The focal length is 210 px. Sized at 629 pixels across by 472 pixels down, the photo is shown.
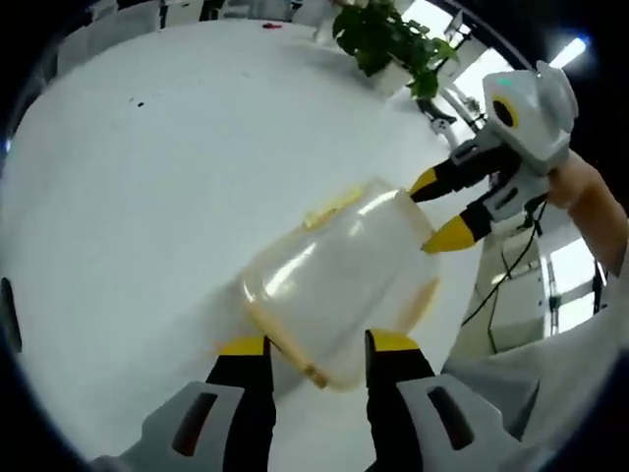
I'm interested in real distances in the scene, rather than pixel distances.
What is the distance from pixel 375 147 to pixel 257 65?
0.307 metres

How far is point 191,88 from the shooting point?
8.78 inches

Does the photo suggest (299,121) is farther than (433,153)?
No

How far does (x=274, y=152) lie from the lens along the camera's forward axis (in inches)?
9.50

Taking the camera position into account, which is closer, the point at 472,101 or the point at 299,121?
the point at 299,121

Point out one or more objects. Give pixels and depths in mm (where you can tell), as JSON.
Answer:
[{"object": "yellow latch", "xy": [332, 206]}, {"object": "white table", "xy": [147, 197], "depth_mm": 156}, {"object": "clear plastic food container", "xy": [339, 281]}]

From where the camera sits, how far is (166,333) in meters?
0.126

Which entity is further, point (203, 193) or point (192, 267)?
point (203, 193)

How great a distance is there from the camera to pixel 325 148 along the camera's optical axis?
0.282 metres

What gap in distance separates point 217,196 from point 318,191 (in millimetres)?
117

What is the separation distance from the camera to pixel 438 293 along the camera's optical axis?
0.912 feet

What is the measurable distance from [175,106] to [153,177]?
0.133 m

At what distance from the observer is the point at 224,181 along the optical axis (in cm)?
20.0

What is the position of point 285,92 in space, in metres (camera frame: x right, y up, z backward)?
(-0.061, 0.255, -0.302)

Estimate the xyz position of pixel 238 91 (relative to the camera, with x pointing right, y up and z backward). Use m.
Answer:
(-0.132, 0.235, -0.259)

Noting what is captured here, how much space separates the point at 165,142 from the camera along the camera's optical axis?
0.595 ft

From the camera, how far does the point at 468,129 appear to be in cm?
104.8

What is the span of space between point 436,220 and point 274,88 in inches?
15.02
